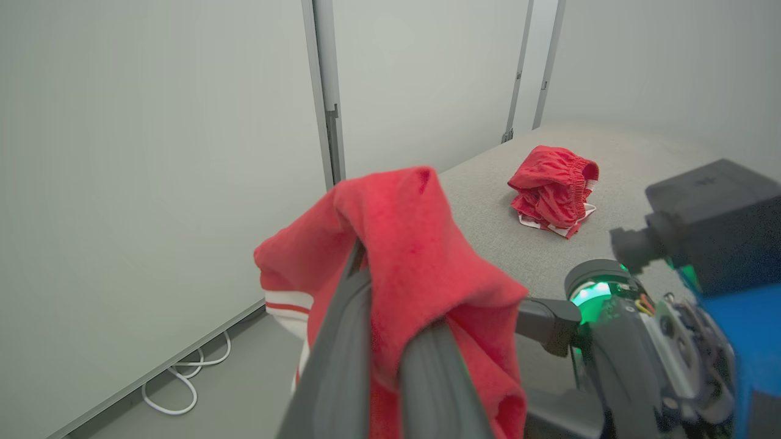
How wide is the garment at (554, 178), for grasping purposes, in cm? Just the number.
Answer: 11.6
